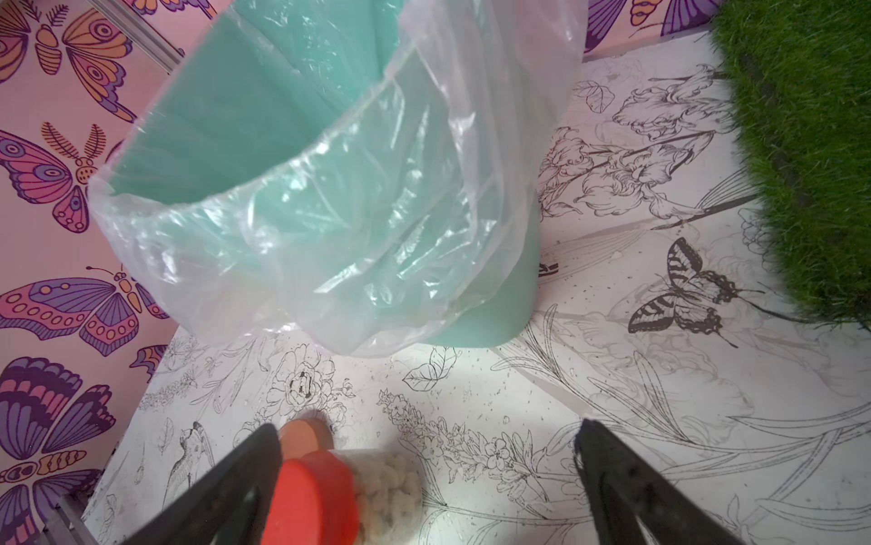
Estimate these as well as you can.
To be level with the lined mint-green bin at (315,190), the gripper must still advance two centimetres.
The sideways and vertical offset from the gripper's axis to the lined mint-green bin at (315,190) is three centimetres left and seven centimetres up.
